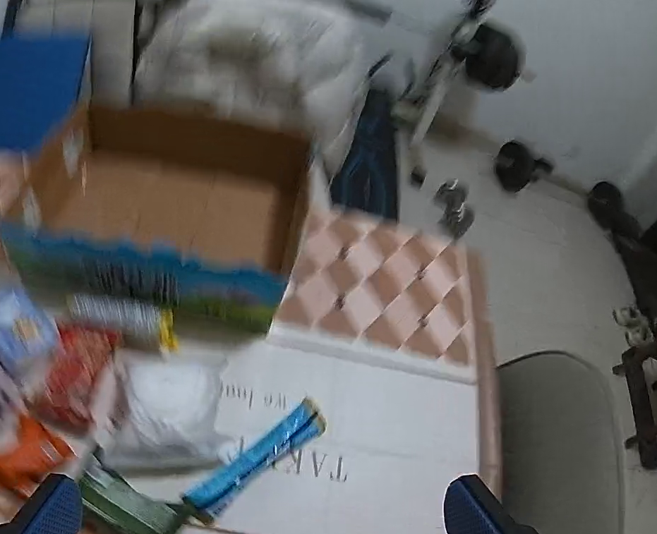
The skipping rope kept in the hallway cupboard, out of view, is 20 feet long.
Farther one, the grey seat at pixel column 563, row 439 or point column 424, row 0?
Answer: Point column 424, row 0.
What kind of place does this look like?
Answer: It looks like a cluttered room in a home, with a table of packets in front and weights on the floor.
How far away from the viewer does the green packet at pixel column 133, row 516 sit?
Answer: 0.316 meters.
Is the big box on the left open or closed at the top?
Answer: Open
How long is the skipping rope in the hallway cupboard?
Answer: The skipping rope is 20 feet long.
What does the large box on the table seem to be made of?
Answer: It seems to be made of cardboard.
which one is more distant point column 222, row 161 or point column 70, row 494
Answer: Point column 222, row 161.
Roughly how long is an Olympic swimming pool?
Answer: About 50 metres
